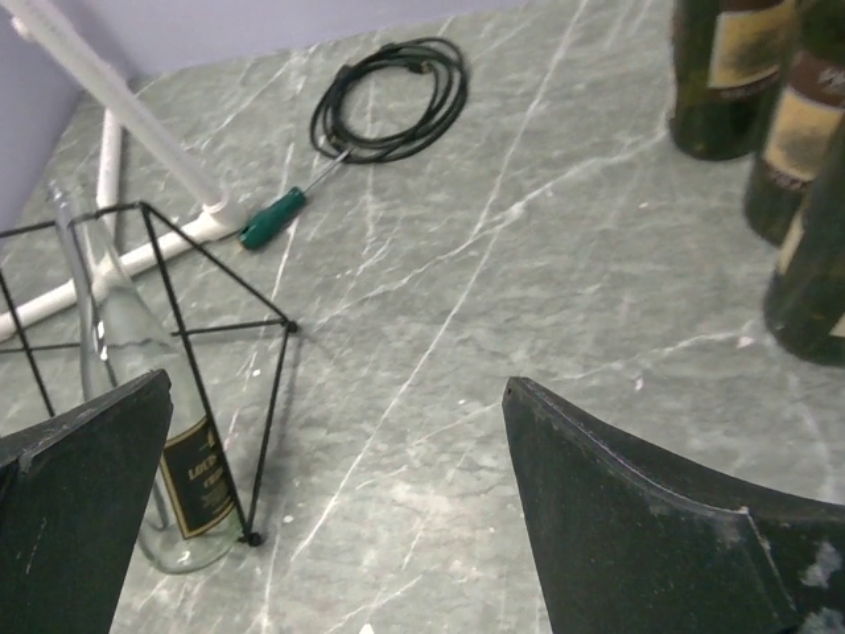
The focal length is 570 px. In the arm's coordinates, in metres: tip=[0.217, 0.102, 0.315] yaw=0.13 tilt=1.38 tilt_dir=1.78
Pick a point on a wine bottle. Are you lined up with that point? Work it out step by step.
Wine bottle: pixel (833, 309)
Going straight down, the gripper lands at: (530, 532)
Gap right in the picture: about 0.189 m
Gap up in the picture: about 0.094 m
Picture right, in the arm's axes = (cos(yaw), sin(yaw)) = (cos(0.13), sin(0.13)) = (0.992, 0.130)
Picture up, in the arm's axes = (-sin(yaw), cos(yaw)) = (-0.130, 0.992)
Move = gap right * picture right + gap up * picture up = 0.189 * (0.992, 0.130) + 0.094 * (-0.130, 0.992) = (0.175, 0.118) m
New position = tip + move = (0.217, 0.102) + (0.175, 0.118) = (0.392, 0.220) m
Distance to move = sqrt(0.175^2 + 0.118^2) = 0.211 m
Lined up (within 0.02 m)? 0.211 >= 0.02, so no
